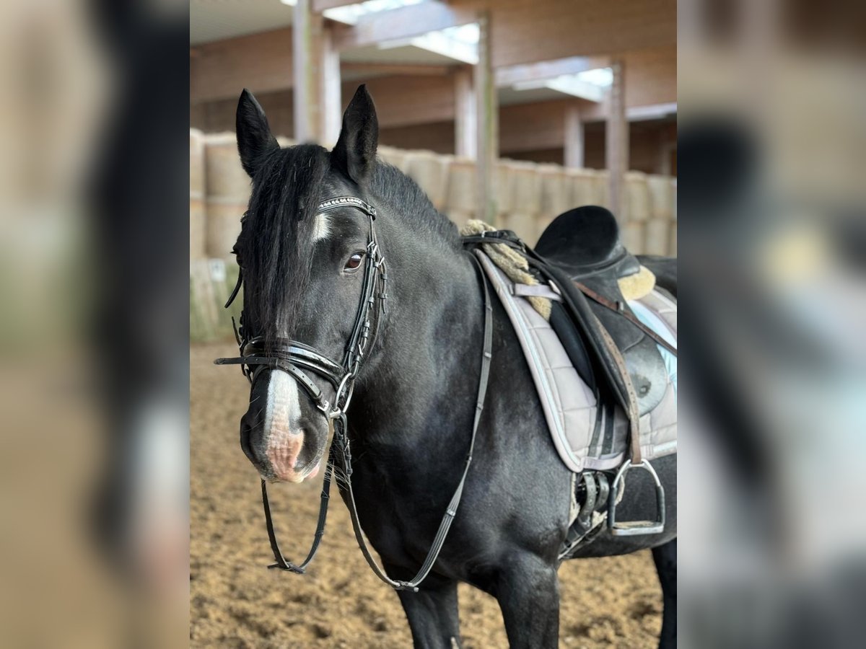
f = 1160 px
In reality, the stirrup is 0.1 meters wide.
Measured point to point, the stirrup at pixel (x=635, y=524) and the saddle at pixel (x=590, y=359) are 0.4 meters apart.
